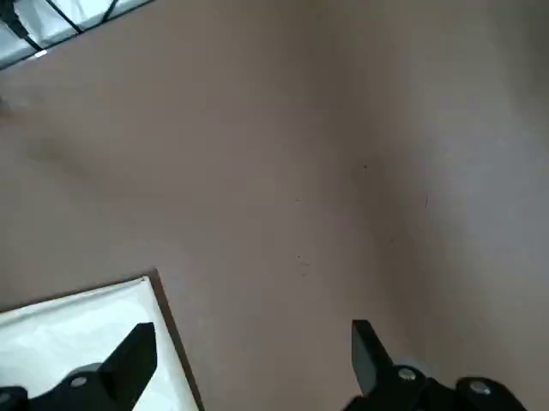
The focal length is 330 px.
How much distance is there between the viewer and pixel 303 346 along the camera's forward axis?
49.5cm

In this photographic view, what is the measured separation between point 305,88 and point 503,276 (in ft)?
1.274

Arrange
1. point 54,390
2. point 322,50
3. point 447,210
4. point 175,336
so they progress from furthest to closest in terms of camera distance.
1. point 175,336
2. point 447,210
3. point 322,50
4. point 54,390

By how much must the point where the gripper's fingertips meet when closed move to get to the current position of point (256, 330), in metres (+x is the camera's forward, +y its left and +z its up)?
(0.336, 0.019, -0.129)

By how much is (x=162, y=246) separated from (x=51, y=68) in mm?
277

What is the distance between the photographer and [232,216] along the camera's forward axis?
46.4cm

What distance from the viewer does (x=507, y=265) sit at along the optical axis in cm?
47.2

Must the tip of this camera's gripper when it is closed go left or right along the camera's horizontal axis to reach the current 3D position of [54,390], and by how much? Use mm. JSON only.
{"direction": "left", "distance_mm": 55}

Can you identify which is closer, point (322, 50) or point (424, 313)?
point (322, 50)

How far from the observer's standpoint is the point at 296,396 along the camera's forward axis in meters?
0.509

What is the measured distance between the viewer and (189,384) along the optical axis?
1.661ft

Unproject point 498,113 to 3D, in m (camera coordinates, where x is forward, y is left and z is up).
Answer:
(0.438, -0.297, 0.125)

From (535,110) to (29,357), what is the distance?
80.0cm

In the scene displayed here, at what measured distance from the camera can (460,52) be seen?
426 millimetres

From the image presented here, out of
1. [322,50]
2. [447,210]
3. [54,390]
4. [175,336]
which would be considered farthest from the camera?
[175,336]

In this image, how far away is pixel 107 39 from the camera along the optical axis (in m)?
0.429

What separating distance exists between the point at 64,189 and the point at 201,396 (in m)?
0.369

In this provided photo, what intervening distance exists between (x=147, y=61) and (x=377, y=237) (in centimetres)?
39.0

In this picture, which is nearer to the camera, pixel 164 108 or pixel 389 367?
pixel 389 367

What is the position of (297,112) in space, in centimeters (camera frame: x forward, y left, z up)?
(44.1, -2.9, 12.6)

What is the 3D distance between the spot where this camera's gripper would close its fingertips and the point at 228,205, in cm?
31.7

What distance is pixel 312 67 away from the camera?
43.2 cm

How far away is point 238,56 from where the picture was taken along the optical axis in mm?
431

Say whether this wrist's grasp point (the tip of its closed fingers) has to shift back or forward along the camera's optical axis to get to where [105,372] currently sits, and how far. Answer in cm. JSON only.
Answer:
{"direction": "back", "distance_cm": 5.0}

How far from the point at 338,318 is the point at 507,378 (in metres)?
0.277

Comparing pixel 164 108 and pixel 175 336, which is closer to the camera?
pixel 164 108

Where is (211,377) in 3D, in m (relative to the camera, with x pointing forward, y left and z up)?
(0.505, 0.098, -0.261)
